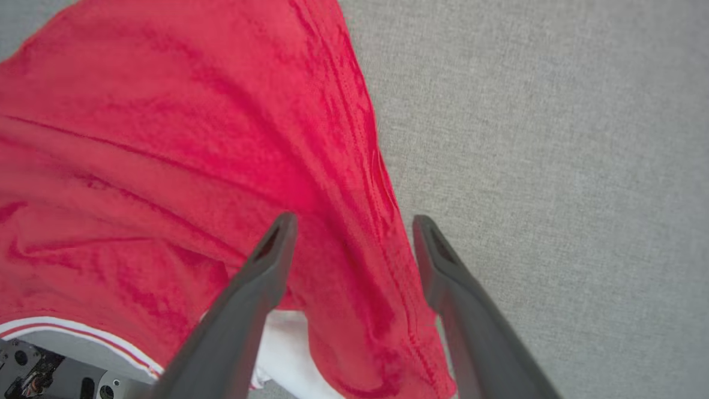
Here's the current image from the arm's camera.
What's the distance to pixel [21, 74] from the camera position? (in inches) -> Approx. 6.8 in
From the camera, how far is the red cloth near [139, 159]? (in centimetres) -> Approx. 17.4 cm
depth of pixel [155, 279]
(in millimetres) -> Approx. 183 mm
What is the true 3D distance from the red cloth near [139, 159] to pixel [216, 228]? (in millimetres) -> Approx. 65 mm
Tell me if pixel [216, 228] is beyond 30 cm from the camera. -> Nope
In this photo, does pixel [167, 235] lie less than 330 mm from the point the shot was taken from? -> Yep
